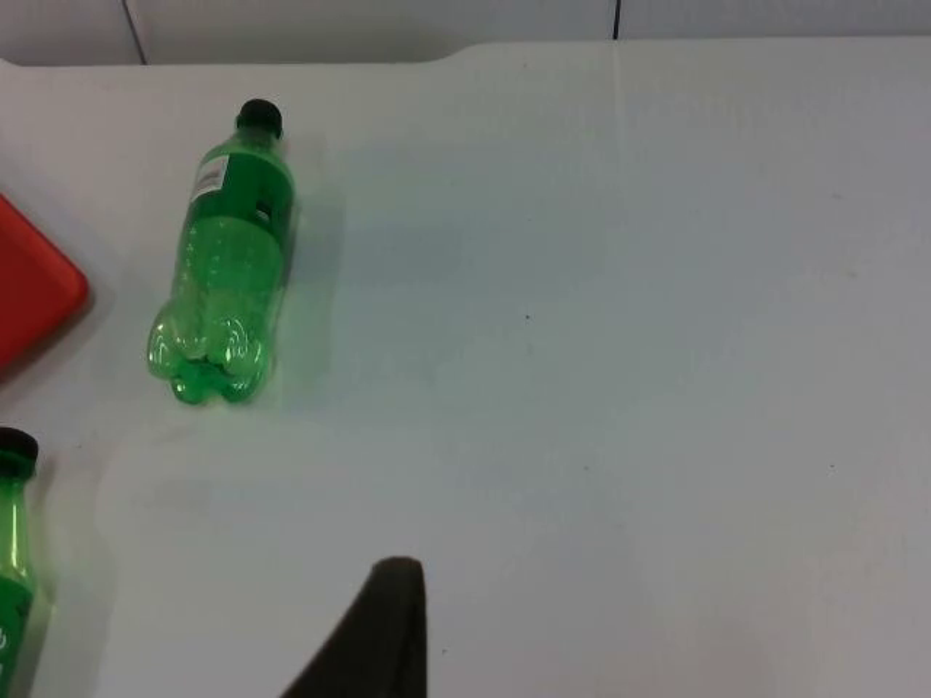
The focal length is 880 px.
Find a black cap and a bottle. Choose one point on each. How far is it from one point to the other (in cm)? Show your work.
Black cap: pixel (259, 115), depth: about 59.9 cm
Bottle: pixel (214, 326), depth: about 47.1 cm
Gap in the image plane: about 14.9 cm
Depth gap = 59.9 - 47.1 = 12.8 cm
Distance = sqrt(gap in the image plane^2 + depth gap^2) = sqrt(14.9^2 + 12.8^2) = 19.6 cm
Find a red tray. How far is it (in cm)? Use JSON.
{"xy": [44, 287], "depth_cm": 55.1}
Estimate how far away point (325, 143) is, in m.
0.646
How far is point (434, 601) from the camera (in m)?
0.416
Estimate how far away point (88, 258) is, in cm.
57.6
